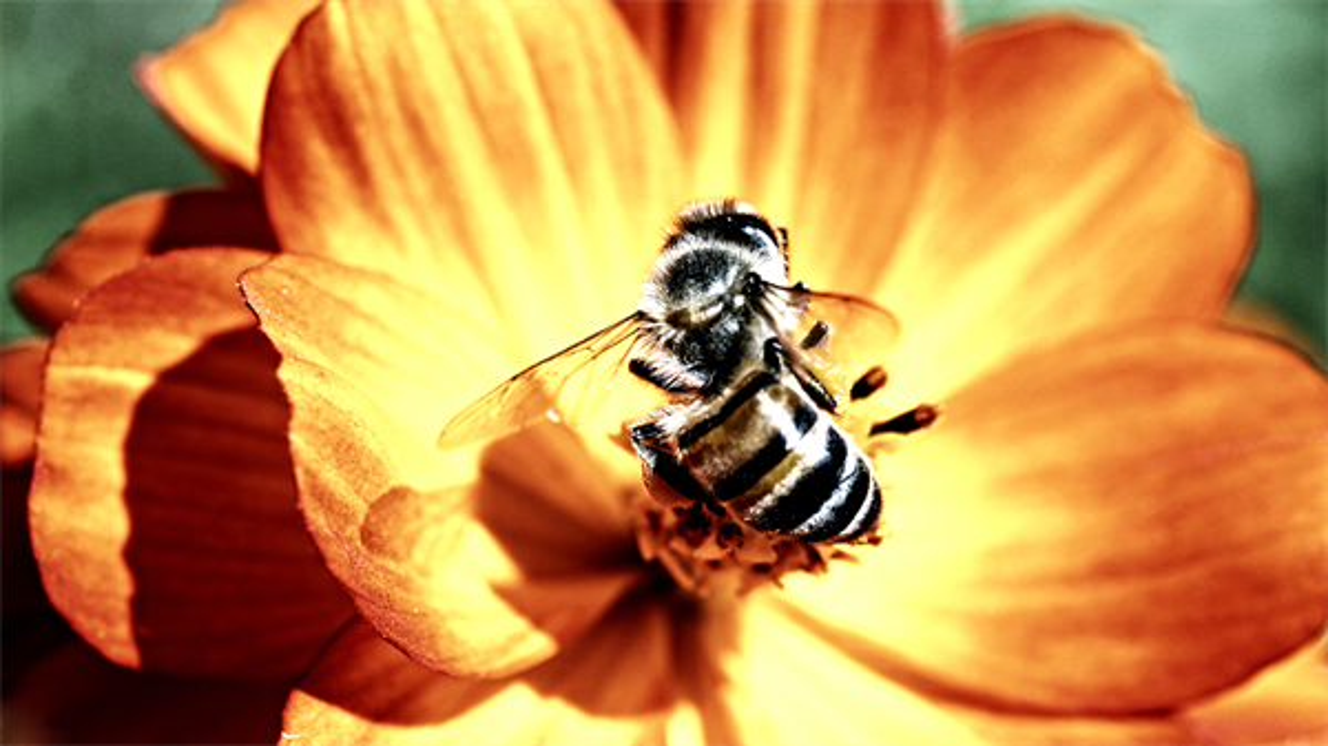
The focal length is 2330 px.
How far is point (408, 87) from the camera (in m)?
0.090
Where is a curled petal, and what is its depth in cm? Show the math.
Position in the image: (175, 481)
Edges: (136, 268), (211, 671)
Span in pixels = √((211 − 136)² + (671 − 268)²) = 410 px
True span ≈ 1.5 cm
Distance from the camera = focal length × true span / span in pixels = 2330 × 1.5 / 410 = 8.5 cm
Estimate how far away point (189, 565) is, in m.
0.085
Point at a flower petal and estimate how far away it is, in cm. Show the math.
Position in the image: (421, 499)
Edges: (275, 260), (558, 645)
Span in pixels = √((558 − 275)² + (645 − 260)²) = 478 px
True span ≈ 1.8 cm
Distance from the camera = focal length × true span / span in pixels = 2330 × 1.8 / 478 = 8.8 cm
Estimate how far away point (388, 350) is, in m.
0.086
